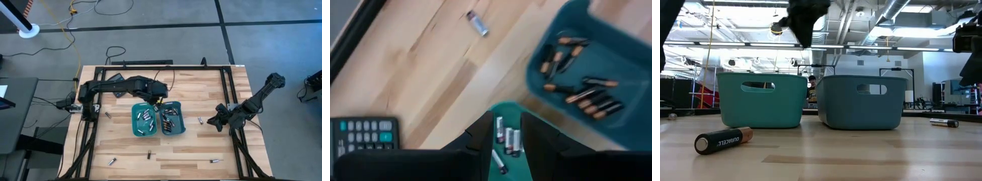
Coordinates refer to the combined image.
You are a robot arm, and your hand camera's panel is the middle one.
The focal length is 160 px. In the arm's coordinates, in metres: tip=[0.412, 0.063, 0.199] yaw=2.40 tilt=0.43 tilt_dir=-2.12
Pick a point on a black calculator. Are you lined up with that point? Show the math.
Black calculator: at (360, 133)
Where the gripper would land: (507, 110)
Offset right in the image ≈ -0.277 m
Offset up in the image ≈ -0.043 m
Image right, in the arm's axes = (cos(yaw), sin(yaw)) = (cos(2.40), sin(2.40)) = (-0.737, 0.675)
Image up, in the arm's axes = (-sin(yaw), cos(yaw)) = (-0.675, -0.737)
Move = offset right * image right + offset up * image up = -0.277 * (-0.737, 0.675) + (-0.043) * (-0.675, -0.737) = (0.233, -0.155) m
Target = tip + move = (0.412, 0.063) + (0.233, -0.155) = (0.645, -0.092) m
Distance to move = sqrt(0.233^2 + (-0.155)^2) = 0.280 m
Lined up (within 0.02 m)? 0.280 >= 0.02, so no
